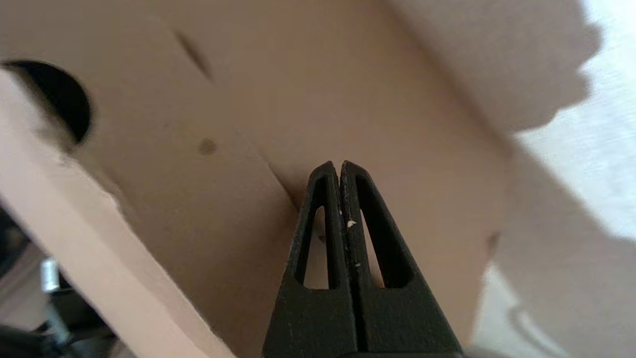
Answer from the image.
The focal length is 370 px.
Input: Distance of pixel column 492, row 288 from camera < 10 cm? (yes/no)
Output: No.
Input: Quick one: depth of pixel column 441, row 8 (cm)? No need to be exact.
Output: ~19 cm.
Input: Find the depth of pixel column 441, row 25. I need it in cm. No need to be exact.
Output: ~20 cm.
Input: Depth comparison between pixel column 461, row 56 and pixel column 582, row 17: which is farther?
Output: Pixel column 461, row 56.
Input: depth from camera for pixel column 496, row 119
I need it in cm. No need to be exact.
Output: ~21 cm.
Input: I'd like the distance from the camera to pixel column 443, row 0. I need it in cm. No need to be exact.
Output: ~19 cm.
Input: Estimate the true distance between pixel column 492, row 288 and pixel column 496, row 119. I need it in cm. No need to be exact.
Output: ~17 cm.
